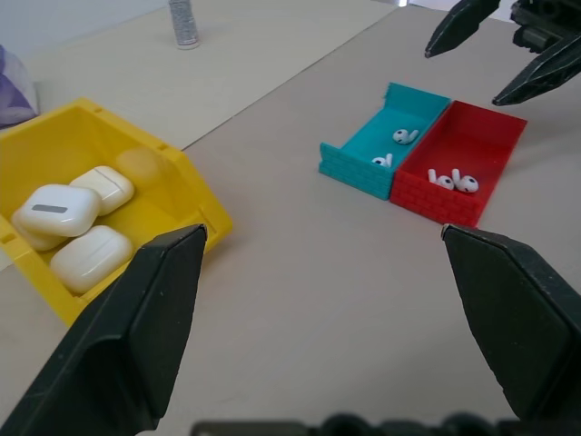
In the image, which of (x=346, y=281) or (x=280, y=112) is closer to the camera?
(x=346, y=281)

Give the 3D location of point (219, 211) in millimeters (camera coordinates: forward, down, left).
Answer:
(258, -6, 51)

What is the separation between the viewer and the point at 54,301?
206 millimetres

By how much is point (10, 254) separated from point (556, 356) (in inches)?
9.79

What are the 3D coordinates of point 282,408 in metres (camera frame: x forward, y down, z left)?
(0.200, 0.107, 0.005)

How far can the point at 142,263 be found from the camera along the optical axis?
72 mm

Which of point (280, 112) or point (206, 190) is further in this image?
point (280, 112)

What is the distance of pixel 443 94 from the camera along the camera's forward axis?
17.36 inches

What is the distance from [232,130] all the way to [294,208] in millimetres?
144

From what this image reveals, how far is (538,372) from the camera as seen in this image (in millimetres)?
64

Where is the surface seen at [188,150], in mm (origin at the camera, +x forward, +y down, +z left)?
(379, -73, 109)

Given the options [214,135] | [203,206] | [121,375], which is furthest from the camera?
[214,135]

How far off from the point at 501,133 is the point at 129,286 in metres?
0.380

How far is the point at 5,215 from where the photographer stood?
295 mm

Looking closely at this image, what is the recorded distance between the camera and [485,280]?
8.2 cm

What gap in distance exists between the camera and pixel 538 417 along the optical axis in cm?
6.3

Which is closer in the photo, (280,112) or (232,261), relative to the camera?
(232,261)

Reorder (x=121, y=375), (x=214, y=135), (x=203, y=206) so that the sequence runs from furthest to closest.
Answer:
1. (x=214, y=135)
2. (x=203, y=206)
3. (x=121, y=375)

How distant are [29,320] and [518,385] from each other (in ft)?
0.933

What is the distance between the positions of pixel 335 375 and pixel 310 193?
6.45 inches

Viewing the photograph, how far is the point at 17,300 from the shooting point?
25.2 cm

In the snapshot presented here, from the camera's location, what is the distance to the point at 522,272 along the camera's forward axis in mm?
69

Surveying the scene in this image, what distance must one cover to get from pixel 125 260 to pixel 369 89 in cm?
35.5
